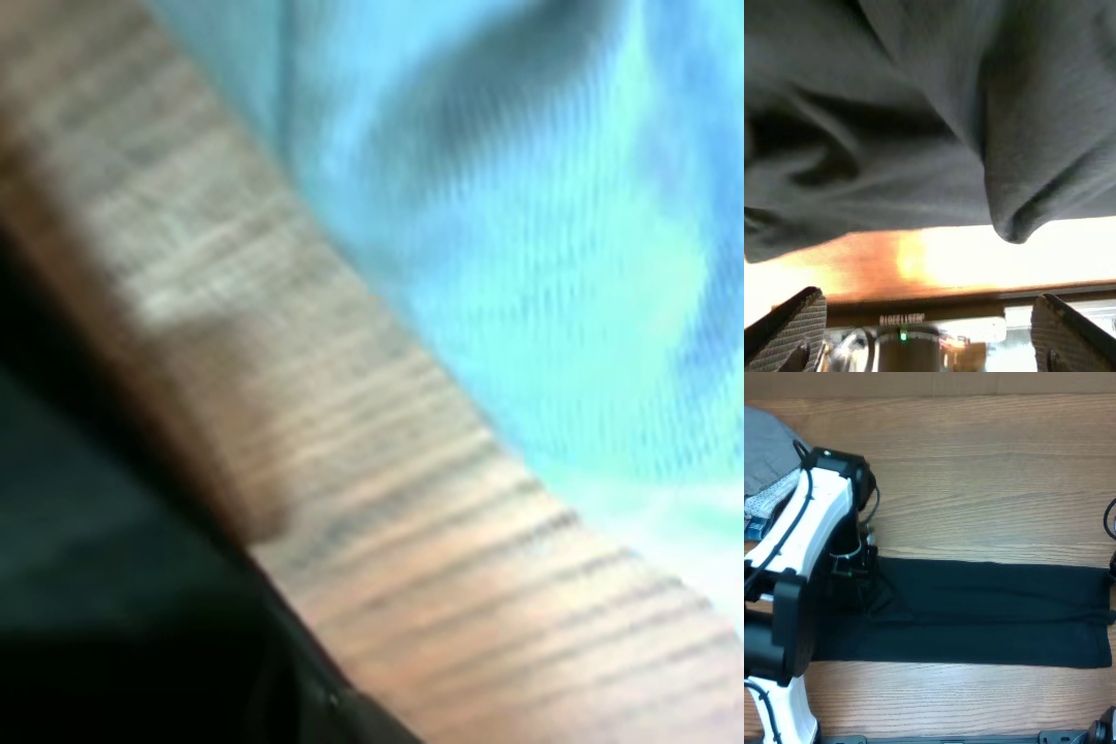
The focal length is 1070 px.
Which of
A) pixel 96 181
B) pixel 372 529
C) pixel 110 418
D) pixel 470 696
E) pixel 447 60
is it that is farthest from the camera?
pixel 470 696

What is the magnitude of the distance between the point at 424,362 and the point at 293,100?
6.1 centimetres

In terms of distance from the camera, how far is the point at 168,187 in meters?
0.115

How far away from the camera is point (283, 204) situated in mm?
119

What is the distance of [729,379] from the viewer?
110 mm

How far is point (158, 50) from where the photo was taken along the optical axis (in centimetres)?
10.4

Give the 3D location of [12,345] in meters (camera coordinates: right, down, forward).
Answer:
(-0.044, -0.003, 0.125)

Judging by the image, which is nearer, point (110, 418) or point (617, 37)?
point (617, 37)

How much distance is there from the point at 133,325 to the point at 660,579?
9.3cm

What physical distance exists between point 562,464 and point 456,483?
0.037 meters

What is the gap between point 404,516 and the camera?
0.516ft

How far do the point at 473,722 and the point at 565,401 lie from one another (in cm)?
10.6

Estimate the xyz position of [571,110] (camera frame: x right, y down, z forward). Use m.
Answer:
(0.015, -0.020, 0.087)

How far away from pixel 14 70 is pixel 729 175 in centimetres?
6.7

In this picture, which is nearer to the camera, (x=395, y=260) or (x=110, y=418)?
(x=395, y=260)

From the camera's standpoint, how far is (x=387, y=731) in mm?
84

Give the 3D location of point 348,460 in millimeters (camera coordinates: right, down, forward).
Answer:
(-4, 12, 148)

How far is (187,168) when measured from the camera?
114 millimetres

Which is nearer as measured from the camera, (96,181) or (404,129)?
(404,129)

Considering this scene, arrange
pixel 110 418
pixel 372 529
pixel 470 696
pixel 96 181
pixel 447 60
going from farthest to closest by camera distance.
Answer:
pixel 470 696, pixel 372 529, pixel 110 418, pixel 96 181, pixel 447 60

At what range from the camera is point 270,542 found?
0.157m

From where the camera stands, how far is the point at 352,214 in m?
0.089
